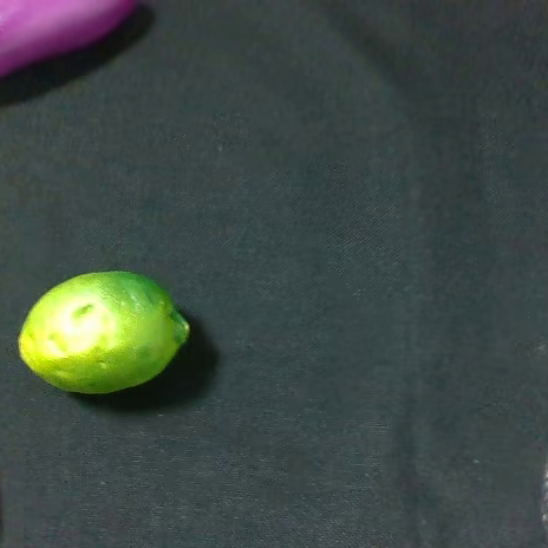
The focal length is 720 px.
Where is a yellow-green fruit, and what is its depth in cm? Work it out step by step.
Pixel: (103, 333)
Endpoints: (52, 384), (153, 282)
Span in the image = √((153 − 52)² + (384 − 282)²) = 144 px
Physical span ≈ 7.4 cm
Depth = focal length × physical span / span in the image = 720 × 7.4 / 144 = 37.0 cm
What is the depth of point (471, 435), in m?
0.40
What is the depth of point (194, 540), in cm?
37.6
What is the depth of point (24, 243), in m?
0.44
